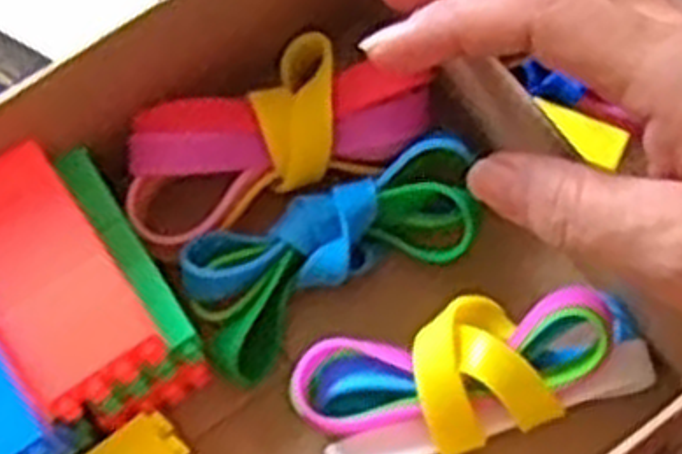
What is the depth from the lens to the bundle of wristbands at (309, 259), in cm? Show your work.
Edges: (199, 325), (476, 201)
Actual span parallel to the image plane ≈ 8.7 cm
Apparent span = √((476 - 199)² + (325 - 201)²) = 303 px
Focal length ≈ 1300 px
Depth = focal length · actual span / apparent span = 1300 · 8.7 / 303 = 37.3 cm
